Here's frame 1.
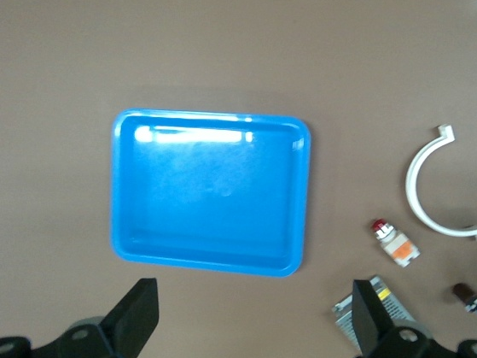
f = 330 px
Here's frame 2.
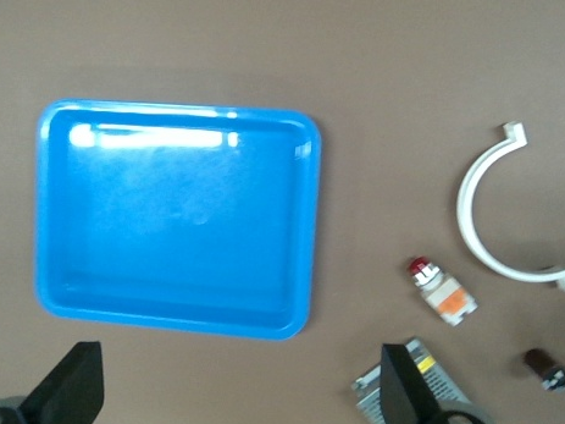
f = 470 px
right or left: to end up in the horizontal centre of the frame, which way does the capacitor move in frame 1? Left.
